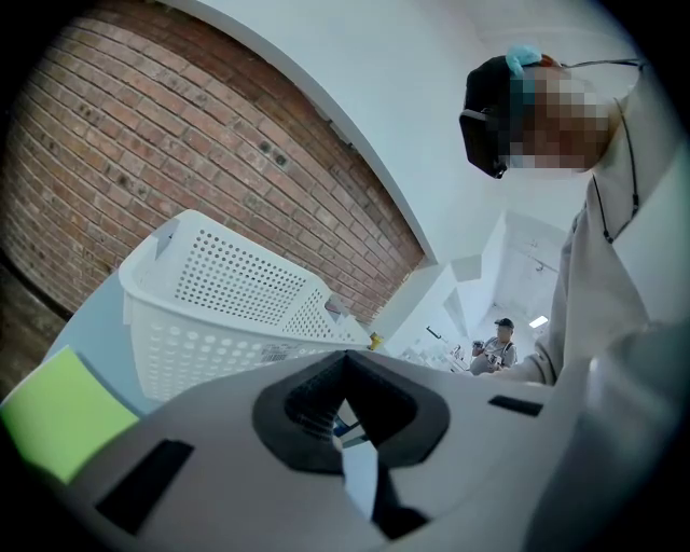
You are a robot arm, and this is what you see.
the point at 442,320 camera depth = 88.2 in.
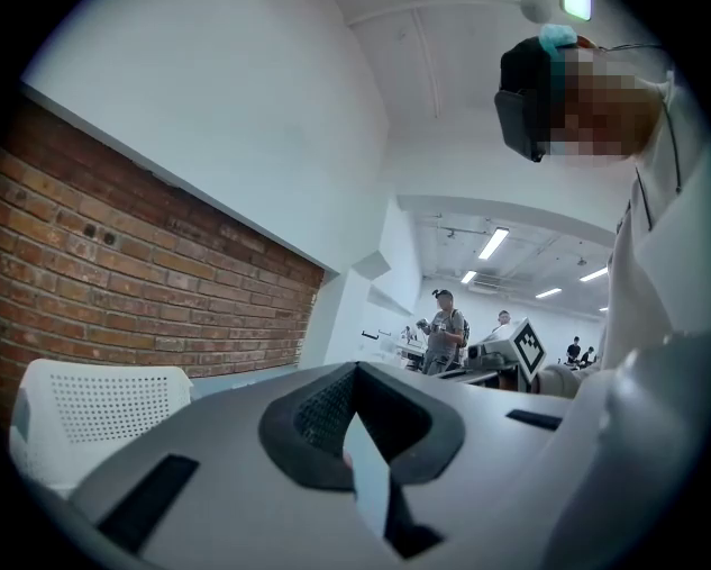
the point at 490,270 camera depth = 142.8 in.
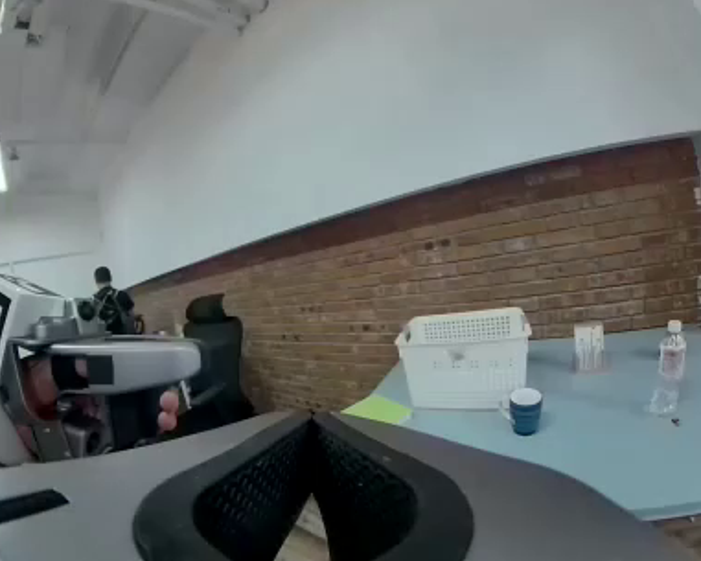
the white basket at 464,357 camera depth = 26.7 in.
